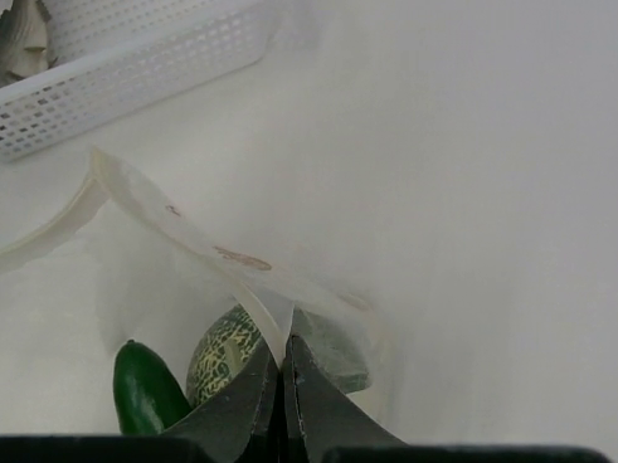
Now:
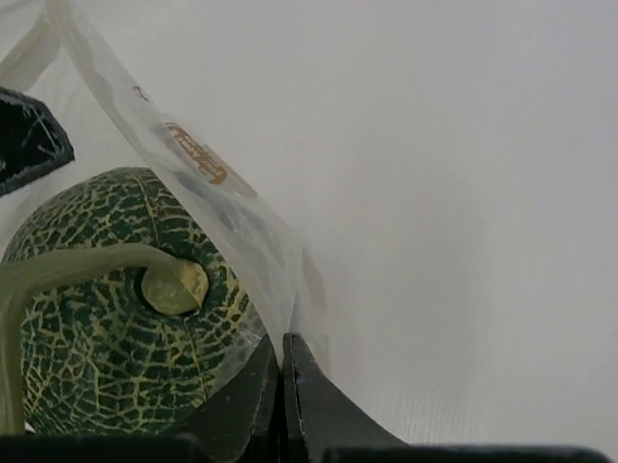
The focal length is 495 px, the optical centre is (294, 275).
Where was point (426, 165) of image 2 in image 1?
[570, 273]
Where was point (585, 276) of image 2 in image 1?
out of view
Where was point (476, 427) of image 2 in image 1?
out of view
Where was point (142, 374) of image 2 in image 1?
out of view
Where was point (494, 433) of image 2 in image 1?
out of view
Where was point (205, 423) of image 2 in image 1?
on the gripper
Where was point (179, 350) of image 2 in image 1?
out of view
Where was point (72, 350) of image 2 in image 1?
out of view
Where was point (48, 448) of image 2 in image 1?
on the gripper
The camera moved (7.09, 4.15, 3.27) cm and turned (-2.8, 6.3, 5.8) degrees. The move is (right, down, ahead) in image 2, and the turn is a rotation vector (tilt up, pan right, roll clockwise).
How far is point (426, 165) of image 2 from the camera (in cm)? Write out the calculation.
Match in image 1: (570, 273)
Lens distortion: small
Corrected for the turn = (570, 273) rotated by (2.8, -6.3, -5.8) degrees = (501, 226)
Shift in x = 501 − 426 = 75 px
Pixels from centre = 501 − 294 = 207 px
Depth = (focal length × move right − pixels from centre × move ahead) ÷ shift = (495 × 7.09 − 207 × 3.27) ÷ 75 = (3509.55 − 676.89) ÷ 75 = 2832.66 ÷ 75 = 37.8 cm
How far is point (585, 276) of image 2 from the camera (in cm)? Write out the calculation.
Match in image 1: out of view, so can't triangulate
Depth by eye ≈ 34.0 cm
